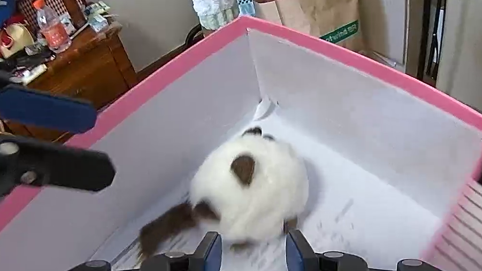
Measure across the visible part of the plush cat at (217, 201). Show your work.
Real span ≈ 6.5 cm
Opposite edges: (191, 178), (262, 241)
Span in the image = √((262 - 191)² + (241 - 178)²) = 95 px
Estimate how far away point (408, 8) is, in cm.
102.3
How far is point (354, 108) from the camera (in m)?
0.245
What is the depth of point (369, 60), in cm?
20.9
